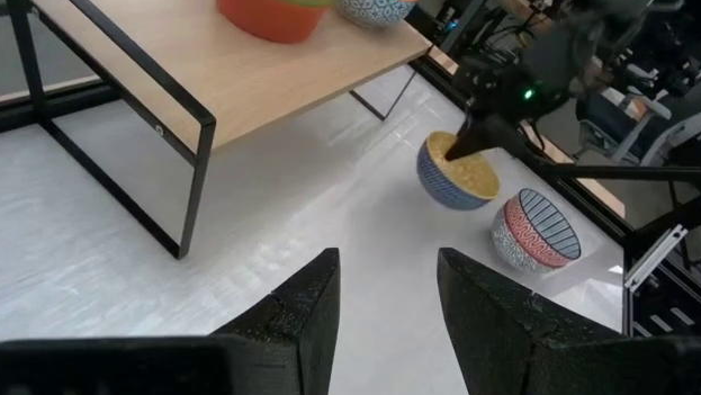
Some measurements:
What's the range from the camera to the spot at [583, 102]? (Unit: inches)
Approximately 83.7 in.
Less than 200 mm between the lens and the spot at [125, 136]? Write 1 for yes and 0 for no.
0
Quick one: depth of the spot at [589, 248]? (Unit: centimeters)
About 65.7 cm.
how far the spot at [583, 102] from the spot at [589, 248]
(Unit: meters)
Looks like 1.863 m.
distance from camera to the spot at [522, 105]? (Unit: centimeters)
Roughly 42.0 cm.
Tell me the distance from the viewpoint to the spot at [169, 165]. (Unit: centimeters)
40.0 cm, roughly.
